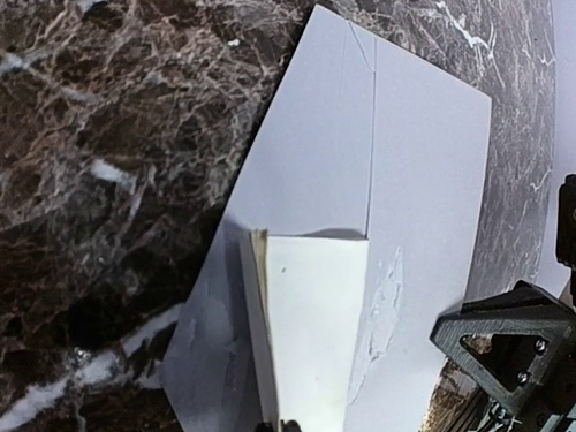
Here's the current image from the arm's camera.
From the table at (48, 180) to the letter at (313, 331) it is 0.10 m.
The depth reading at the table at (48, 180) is 0.07 m.
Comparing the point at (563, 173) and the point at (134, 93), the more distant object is the point at (563, 173).
